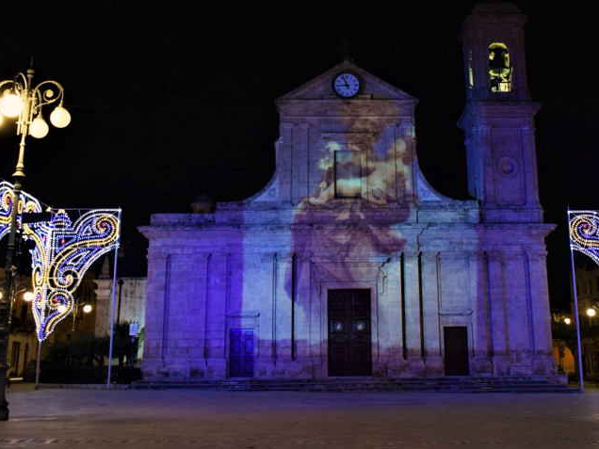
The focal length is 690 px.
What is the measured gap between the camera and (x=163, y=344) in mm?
30195

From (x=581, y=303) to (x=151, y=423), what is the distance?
56.3 metres

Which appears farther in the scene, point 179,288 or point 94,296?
point 94,296

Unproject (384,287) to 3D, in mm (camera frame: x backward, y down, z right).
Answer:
(-30310, 2797, 3781)

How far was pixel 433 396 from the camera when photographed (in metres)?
22.8

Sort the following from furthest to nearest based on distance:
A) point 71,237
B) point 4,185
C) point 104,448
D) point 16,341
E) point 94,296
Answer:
point 94,296
point 16,341
point 71,237
point 4,185
point 104,448

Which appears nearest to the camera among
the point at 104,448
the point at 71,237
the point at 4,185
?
the point at 104,448

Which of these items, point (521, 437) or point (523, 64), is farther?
point (523, 64)

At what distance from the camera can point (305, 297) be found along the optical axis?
1198 inches

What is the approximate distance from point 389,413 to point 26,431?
751 cm

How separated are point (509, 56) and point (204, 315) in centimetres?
1835

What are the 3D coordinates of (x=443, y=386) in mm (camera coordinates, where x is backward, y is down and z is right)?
(-27506, 6556, 5809)

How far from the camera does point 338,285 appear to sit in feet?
100

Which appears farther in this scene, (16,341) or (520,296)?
(16,341)

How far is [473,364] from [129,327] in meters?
17.0

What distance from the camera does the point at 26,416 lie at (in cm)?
1482

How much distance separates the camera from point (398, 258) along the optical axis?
100.0 ft

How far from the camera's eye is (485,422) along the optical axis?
43.1ft

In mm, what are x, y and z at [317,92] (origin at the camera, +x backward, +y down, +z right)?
(-32044, -6140, 865)

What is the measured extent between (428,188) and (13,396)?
18683 millimetres

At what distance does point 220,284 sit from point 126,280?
8339mm

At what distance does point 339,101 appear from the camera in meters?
31.8

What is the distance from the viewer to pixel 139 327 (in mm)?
36129
